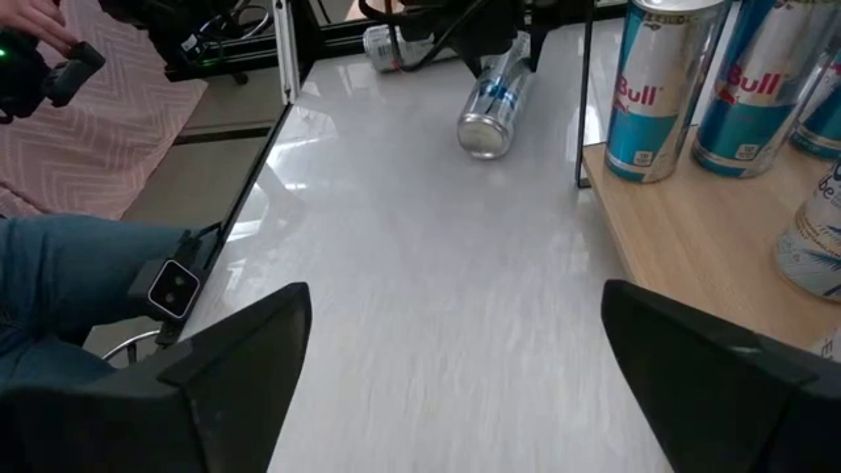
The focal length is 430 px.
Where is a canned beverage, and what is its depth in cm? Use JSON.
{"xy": [497, 96], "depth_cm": 42.8}
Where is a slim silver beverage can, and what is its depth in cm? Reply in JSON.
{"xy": [375, 37], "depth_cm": 55.8}
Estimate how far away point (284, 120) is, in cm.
58.1
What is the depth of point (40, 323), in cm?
63.1
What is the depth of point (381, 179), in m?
0.465
